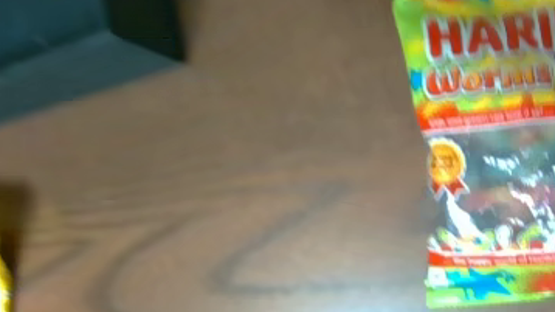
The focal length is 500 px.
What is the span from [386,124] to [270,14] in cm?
10.5

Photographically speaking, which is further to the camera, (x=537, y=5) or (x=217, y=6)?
(x=217, y=6)

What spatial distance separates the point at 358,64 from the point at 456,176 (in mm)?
96

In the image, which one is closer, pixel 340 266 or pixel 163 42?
pixel 340 266

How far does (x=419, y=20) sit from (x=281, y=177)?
0.126 m

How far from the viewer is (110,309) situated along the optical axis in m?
0.362

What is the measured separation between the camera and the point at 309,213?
12.40 inches

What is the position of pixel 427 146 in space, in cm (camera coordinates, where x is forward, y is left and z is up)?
(26.5, -8.0, 0.5)

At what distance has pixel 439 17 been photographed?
266mm

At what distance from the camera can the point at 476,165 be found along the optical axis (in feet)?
0.831

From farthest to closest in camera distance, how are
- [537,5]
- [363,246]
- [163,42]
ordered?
[163,42] → [363,246] → [537,5]

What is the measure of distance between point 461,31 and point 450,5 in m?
0.016

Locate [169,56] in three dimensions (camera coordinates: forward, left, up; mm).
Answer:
(334, 68, 64)

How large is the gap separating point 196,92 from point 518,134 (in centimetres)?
20.5

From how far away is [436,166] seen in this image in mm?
259

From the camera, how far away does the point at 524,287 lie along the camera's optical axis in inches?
9.99

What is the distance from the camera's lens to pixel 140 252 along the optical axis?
13.99 inches

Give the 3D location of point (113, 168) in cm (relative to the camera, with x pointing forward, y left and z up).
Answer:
(36.6, 11.5, -0.9)

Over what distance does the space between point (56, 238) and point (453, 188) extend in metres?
0.286

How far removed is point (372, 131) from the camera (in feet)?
0.998

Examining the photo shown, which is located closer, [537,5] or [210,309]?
[537,5]

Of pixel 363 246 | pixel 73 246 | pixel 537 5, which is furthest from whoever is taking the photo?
pixel 73 246

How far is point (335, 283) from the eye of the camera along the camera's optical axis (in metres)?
0.307
